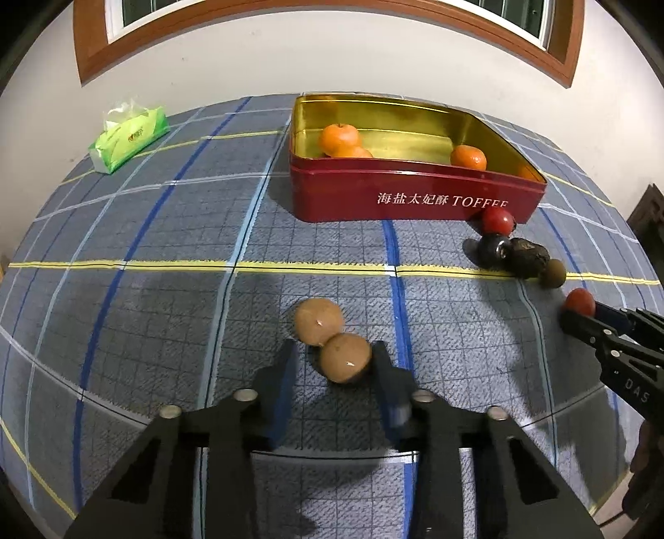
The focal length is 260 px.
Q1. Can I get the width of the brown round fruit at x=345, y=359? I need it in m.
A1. 0.025 m

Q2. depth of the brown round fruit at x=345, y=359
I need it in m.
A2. 0.107 m

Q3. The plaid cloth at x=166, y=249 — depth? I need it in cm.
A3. 16.8 cm

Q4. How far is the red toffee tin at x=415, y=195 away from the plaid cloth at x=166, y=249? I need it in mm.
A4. 193 mm

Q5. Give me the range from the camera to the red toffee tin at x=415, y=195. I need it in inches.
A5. 6.7 in

